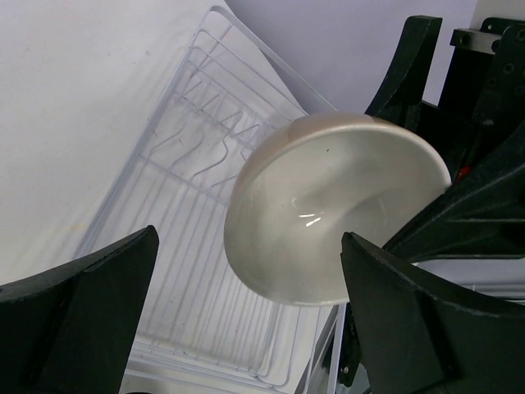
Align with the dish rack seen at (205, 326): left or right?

Aligning the TCP with the dish rack seen at (205, 326) requires a shift to the left.

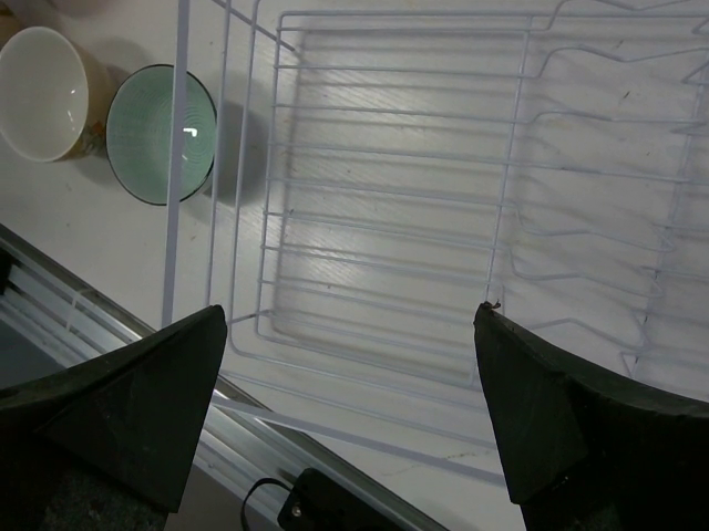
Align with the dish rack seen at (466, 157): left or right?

Aligning the TCP with the dish rack seen at (466, 157) requires a shift to the right.

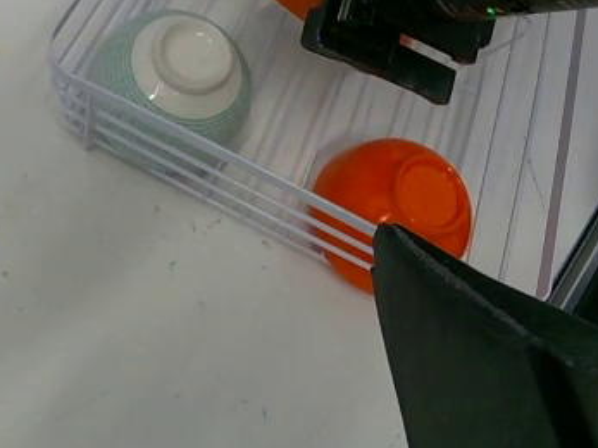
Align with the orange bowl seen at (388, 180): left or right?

Aligning the TCP with the orange bowl seen at (388, 180) requires a shift to the right.

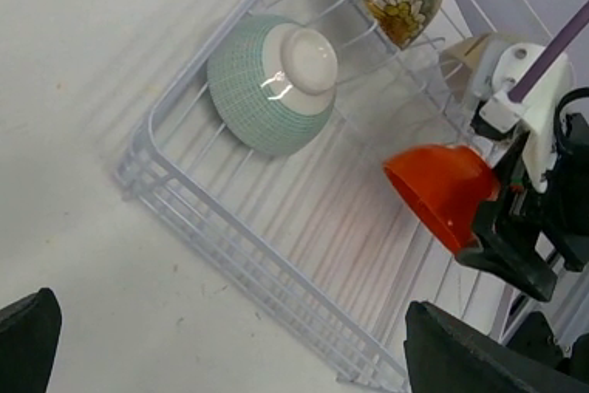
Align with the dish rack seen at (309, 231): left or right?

Aligning the TCP with the dish rack seen at (309, 231) requires a shift to the right.

